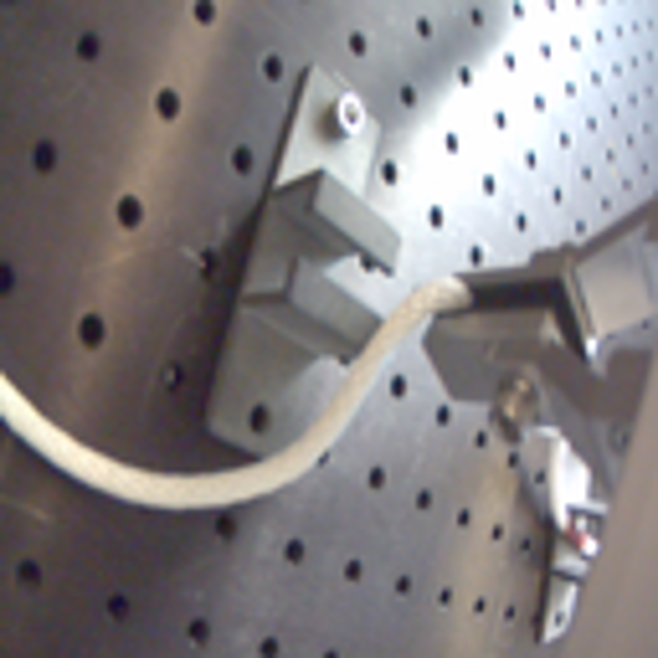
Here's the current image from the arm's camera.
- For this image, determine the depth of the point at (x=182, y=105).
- 5.3 inches
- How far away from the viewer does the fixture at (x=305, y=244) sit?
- 6.0 inches
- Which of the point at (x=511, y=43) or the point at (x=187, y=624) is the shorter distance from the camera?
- the point at (x=187, y=624)
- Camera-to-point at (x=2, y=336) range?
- 4.3 inches
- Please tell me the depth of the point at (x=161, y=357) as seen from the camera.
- 5.2 inches
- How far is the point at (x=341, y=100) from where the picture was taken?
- 6.0 inches
